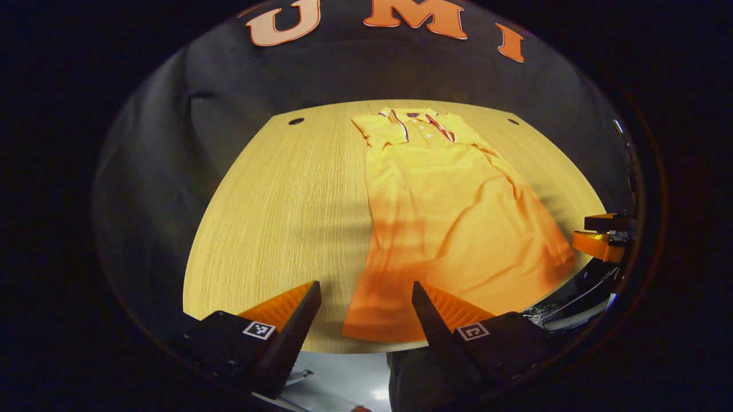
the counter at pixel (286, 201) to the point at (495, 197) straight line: 34.7 cm.
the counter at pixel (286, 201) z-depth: 28.3 cm.
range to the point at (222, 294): 17.3 cm.
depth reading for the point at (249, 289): 18.5 cm.
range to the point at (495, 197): 24.6 cm.
